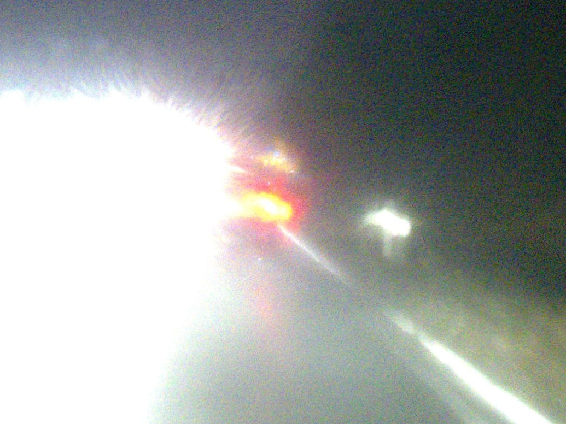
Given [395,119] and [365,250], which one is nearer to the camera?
[365,250]

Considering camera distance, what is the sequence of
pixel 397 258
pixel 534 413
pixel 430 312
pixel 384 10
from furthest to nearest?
pixel 384 10 > pixel 397 258 > pixel 430 312 > pixel 534 413

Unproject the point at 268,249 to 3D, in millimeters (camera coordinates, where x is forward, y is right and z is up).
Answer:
(28599, -228, -574)

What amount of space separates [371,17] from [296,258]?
99.1ft

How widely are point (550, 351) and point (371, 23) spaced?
4597cm

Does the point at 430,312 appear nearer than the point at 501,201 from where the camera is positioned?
Yes

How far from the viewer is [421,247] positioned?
27076 mm

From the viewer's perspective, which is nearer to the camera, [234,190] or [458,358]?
[458,358]

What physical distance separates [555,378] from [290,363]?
9.28 ft

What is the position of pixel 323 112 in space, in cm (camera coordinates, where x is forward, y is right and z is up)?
(6861, 149, 361)

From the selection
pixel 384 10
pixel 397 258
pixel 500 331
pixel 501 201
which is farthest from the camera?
pixel 384 10

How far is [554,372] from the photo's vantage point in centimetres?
1175

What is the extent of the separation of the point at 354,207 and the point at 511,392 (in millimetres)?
14910

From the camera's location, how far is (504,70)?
178 feet

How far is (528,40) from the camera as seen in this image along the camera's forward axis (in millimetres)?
53774

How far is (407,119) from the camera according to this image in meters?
68.6

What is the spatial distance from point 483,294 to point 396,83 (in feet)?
166

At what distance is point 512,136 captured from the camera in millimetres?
54060

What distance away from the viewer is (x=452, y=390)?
1292 cm

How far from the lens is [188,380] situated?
41.8 ft

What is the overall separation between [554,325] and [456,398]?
2483 mm

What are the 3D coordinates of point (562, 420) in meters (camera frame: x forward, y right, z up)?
(10.57, 1.57, -1.16)

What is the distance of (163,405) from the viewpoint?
11465 millimetres
